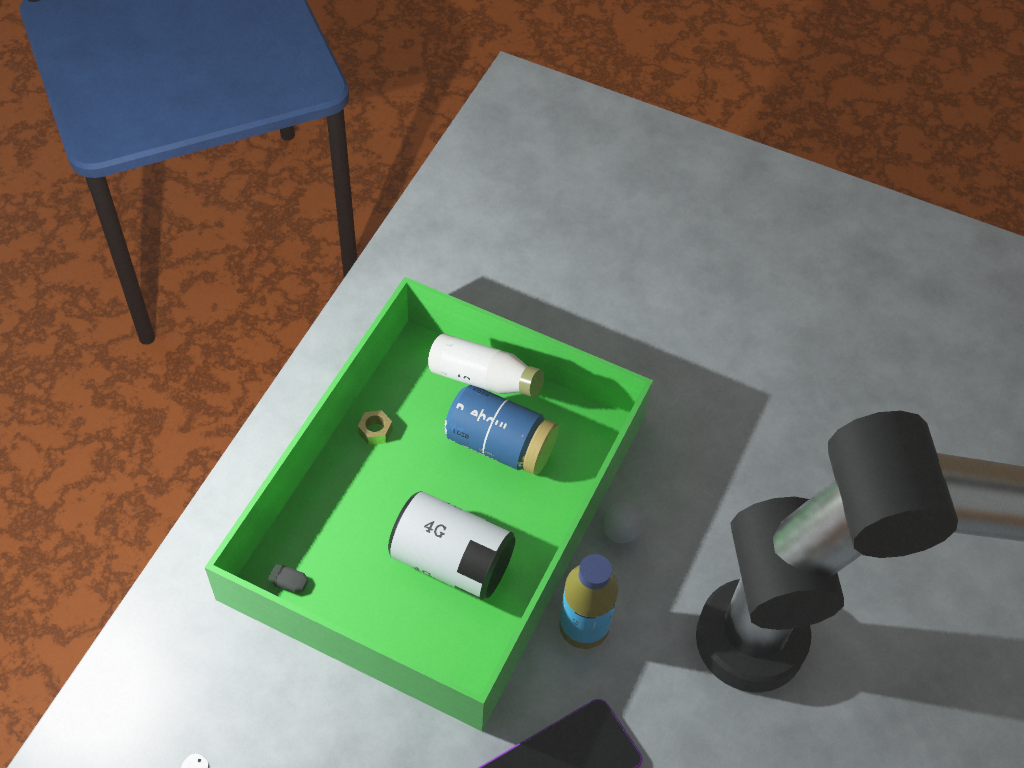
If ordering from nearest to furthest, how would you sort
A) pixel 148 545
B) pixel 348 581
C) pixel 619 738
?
pixel 619 738, pixel 348 581, pixel 148 545

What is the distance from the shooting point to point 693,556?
1411 mm

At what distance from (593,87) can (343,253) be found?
766 mm

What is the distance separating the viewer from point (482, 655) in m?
1.338

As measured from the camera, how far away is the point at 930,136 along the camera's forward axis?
8.999 ft

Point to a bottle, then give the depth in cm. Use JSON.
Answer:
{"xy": [483, 366], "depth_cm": 141.6}

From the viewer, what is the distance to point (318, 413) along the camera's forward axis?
1407 mm

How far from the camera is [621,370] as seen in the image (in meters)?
1.446

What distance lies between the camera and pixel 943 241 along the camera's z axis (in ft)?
5.451

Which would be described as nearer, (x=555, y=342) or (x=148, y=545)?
(x=555, y=342)

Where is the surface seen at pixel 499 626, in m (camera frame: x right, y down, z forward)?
(-0.013, 0.243, 1.356)

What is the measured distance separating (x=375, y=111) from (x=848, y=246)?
52.24 inches

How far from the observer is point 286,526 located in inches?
55.46

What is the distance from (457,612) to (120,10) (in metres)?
1.310

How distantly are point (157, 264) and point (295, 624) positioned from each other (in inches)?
52.70

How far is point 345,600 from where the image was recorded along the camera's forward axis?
53.74 inches

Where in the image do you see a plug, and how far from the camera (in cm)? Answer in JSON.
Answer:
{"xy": [288, 579], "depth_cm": 136.1}

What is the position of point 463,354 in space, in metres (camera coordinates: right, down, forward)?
(-0.051, -0.031, 1.429)

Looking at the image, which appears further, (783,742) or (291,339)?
(291,339)
